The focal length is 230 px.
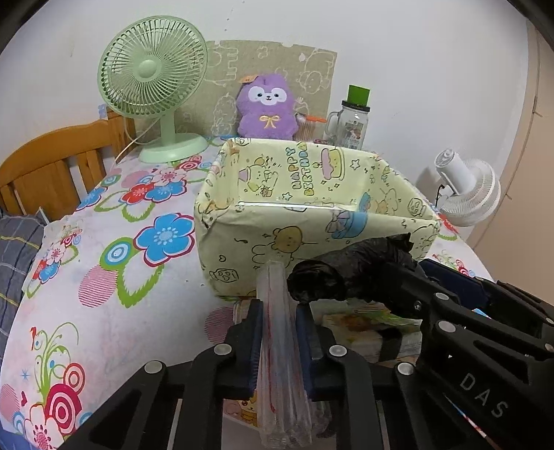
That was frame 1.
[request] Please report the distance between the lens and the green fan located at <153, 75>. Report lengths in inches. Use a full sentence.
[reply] The distance from the camera to the green fan located at <153, 75> is 11.3 inches.
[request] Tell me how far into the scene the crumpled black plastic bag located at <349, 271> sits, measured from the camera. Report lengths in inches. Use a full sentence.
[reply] Seen from the camera, the crumpled black plastic bag located at <349, 271> lies at a depth of 4.4 inches.
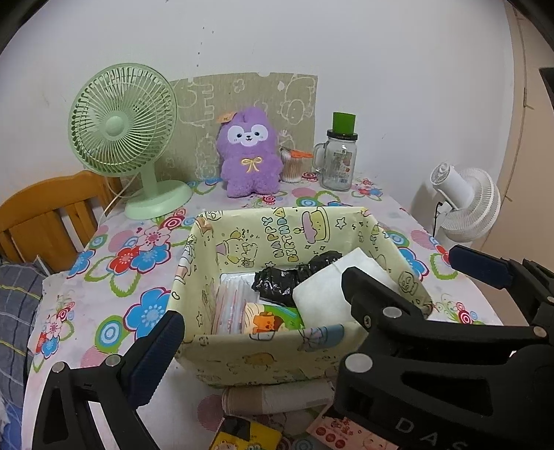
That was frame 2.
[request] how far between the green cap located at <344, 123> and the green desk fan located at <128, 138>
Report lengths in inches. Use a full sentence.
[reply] Taking depth into account, the green cap located at <344, 123> and the green desk fan located at <128, 138> are 16.7 inches apart.
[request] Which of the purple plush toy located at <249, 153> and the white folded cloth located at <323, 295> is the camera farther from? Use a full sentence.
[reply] Of the purple plush toy located at <249, 153> and the white folded cloth located at <323, 295>, the one farther from the camera is the purple plush toy.
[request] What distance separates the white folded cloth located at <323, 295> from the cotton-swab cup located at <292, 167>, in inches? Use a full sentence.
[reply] The distance of the white folded cloth located at <323, 295> from the cotton-swab cup located at <292, 167> is about 15.8 inches.
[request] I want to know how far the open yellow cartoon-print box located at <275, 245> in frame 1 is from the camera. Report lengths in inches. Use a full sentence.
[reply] The camera sees the open yellow cartoon-print box located at <275, 245> in frame 1 at a depth of 5.9 inches.
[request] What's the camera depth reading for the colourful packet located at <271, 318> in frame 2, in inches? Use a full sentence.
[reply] The colourful packet located at <271, 318> in frame 2 lies at roughly 7.5 inches from the camera.
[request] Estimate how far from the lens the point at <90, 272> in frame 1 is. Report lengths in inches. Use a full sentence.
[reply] The distance from the camera to the point at <90, 272> in frame 1 is 7.6 inches.
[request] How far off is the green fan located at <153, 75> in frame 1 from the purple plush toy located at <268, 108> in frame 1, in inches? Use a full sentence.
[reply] A string stretched from the purple plush toy located at <268, 108> in frame 1 to the green fan located at <153, 75> in frame 1 would measure 10.3 inches.
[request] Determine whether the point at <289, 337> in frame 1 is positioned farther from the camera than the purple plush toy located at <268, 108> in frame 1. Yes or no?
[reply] no
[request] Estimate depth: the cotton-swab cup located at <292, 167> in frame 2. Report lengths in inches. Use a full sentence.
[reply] The cotton-swab cup located at <292, 167> in frame 2 appears at a camera distance of 21.2 inches.
